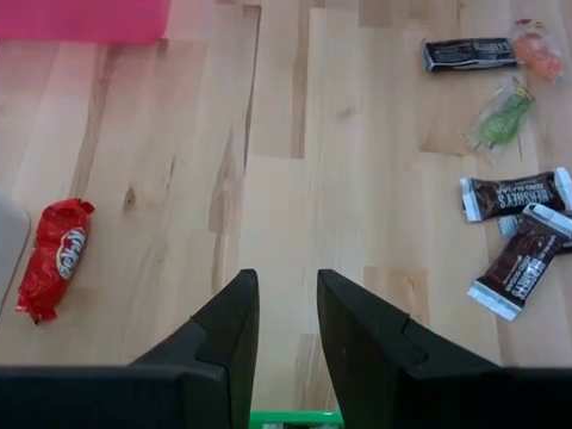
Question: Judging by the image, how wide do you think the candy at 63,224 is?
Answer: 2.8 cm.

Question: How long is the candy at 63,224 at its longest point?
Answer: 8.3 cm.

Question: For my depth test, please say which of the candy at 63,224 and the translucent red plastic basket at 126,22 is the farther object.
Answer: The translucent red plastic basket.

